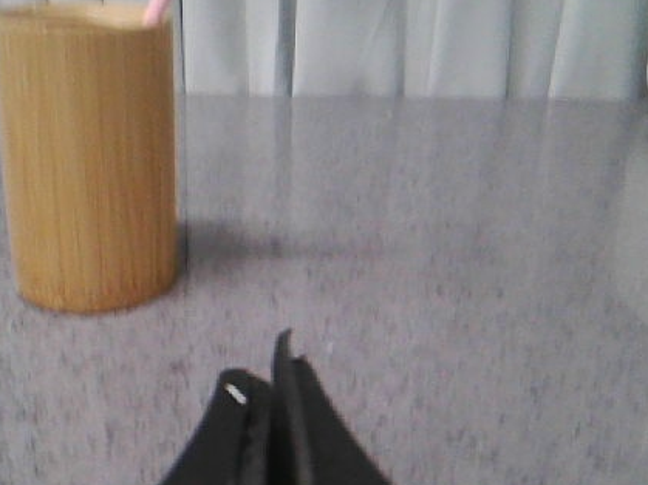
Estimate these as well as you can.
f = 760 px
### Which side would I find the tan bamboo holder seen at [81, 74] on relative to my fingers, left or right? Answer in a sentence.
The answer is left.

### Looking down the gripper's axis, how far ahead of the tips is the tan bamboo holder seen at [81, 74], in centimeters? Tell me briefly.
Close to 21.8 centimeters.

